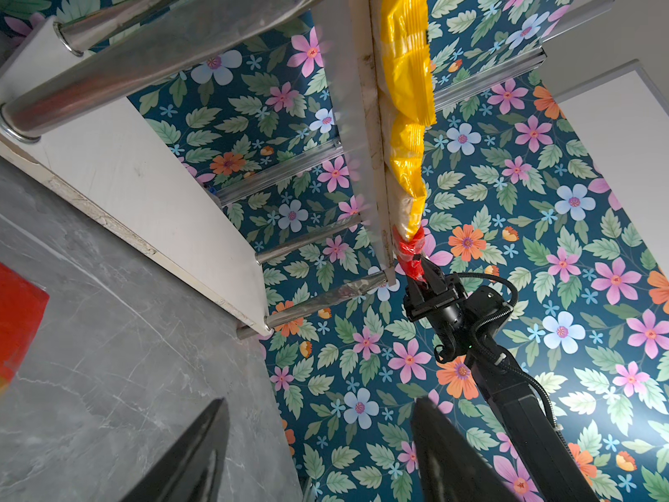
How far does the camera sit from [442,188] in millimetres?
759

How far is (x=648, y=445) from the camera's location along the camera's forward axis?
617 millimetres

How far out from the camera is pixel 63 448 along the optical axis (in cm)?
22.1

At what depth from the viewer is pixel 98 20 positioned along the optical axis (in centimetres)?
29.4

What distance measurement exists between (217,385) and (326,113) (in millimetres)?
591

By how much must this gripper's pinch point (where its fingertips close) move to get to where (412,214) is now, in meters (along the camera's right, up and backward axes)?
(0.094, 0.091, -0.234)

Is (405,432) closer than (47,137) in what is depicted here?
No

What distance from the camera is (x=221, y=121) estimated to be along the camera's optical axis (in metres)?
0.58

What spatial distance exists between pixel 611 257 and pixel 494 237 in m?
0.26

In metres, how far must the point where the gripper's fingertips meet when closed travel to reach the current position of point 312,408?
0.70

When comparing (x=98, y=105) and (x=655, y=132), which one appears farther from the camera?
(x=655, y=132)

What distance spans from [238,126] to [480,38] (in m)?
0.57

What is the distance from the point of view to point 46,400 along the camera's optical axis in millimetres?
221

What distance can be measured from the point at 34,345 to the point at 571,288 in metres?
0.94

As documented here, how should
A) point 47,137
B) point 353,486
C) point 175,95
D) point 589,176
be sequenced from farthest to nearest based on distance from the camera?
point 589,176 > point 353,486 > point 175,95 > point 47,137

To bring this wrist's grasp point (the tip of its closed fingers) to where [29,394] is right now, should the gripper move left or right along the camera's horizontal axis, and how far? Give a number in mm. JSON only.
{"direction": "left", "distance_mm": 239}

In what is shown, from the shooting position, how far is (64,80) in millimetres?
200

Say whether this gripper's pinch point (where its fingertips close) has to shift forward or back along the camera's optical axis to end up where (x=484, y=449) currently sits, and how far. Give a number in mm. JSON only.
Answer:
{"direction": "back", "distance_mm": 23}

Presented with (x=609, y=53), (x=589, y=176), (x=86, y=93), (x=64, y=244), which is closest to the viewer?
(x=86, y=93)

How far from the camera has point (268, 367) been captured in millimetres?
743

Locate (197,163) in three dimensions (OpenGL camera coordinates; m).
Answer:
(-0.328, 0.194, -0.660)

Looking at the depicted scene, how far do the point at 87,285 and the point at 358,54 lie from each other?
347 mm

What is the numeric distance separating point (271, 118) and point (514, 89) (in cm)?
66.6

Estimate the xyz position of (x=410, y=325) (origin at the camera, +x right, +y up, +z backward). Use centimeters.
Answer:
(19.1, -17.7, -71.6)

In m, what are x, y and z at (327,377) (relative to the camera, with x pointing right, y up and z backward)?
(-0.020, -0.308, -0.721)

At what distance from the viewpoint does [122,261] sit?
352mm

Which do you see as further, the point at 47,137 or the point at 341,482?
the point at 341,482
